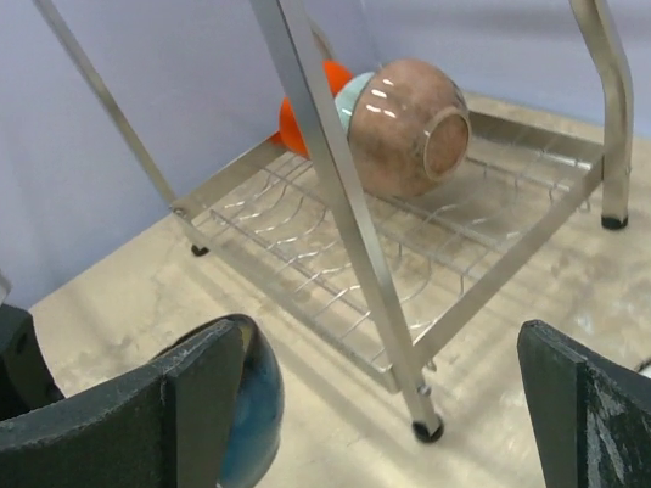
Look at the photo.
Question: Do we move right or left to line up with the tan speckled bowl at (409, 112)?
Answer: right

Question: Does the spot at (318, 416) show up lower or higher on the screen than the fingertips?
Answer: lower

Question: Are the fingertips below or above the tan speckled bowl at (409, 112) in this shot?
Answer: below

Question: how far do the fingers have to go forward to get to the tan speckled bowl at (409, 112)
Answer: 0.309 m

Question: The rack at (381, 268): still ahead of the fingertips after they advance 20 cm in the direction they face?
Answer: nope

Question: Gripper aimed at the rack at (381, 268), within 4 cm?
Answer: nope

